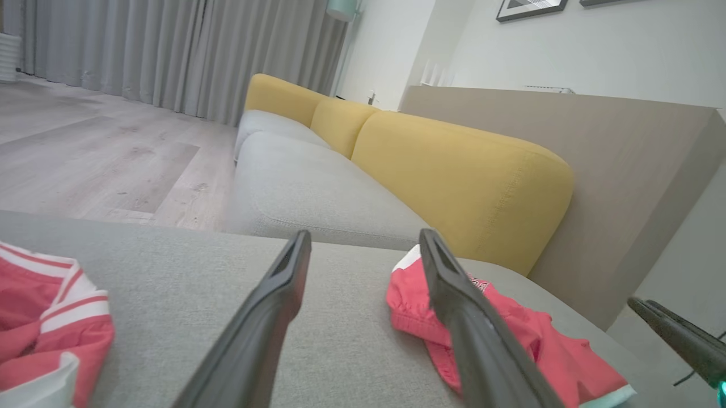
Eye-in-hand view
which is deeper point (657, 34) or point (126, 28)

point (126, 28)

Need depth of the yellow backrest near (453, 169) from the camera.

90.5 cm

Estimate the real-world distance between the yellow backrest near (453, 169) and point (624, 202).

47.5 cm

